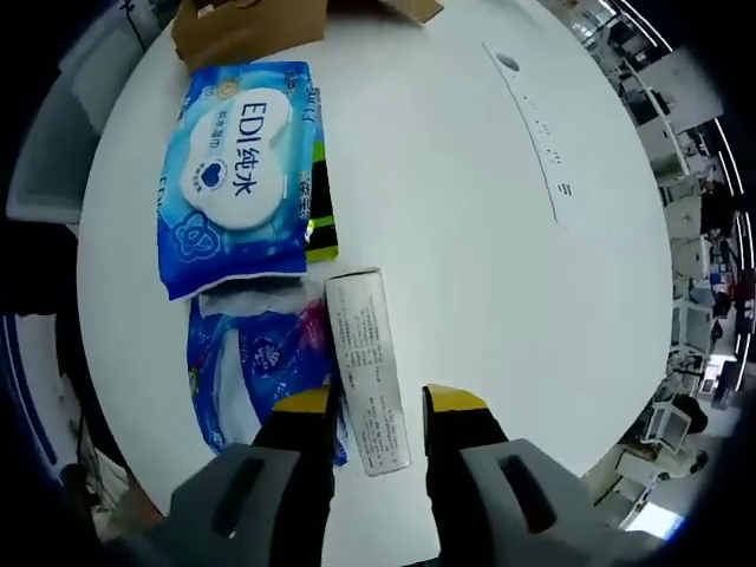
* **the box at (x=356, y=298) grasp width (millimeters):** 27
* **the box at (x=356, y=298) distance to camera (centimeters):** 11.5
